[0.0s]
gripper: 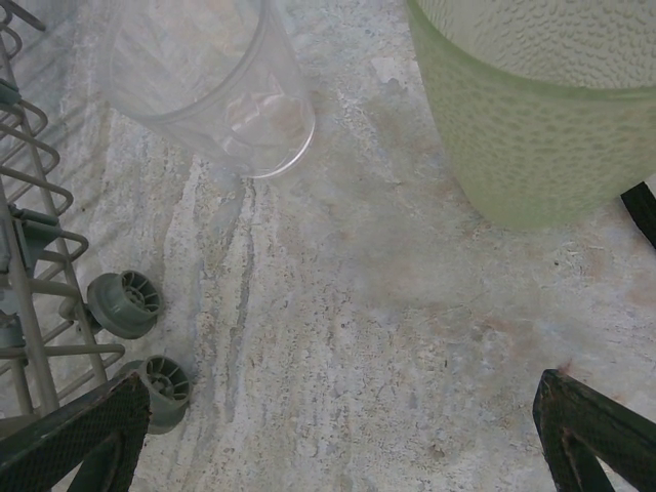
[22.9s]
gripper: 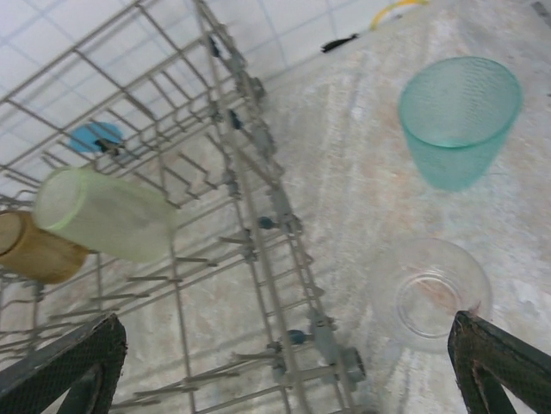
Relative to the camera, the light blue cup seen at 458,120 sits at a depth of 30.6 cm.
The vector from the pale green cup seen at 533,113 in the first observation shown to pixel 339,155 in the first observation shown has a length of 13.8 cm.
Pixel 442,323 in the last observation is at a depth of 27.2 cm.
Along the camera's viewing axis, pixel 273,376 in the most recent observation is 30.0 cm out.
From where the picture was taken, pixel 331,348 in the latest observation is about 23.0 cm away.
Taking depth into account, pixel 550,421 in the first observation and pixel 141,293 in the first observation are 19.2 cm apart.
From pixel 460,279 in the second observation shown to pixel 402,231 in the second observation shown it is 6.2 cm.
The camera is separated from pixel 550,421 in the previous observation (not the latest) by 8.8 cm.
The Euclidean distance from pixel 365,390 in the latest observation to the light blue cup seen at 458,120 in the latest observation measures 25.0 cm.
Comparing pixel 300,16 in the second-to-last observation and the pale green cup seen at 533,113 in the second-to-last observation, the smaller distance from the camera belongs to the pale green cup seen at 533,113 in the second-to-last observation.
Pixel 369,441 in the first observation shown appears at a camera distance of 16.6 cm.
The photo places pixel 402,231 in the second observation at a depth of 31.2 cm.
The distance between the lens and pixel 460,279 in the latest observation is 27.9 cm.
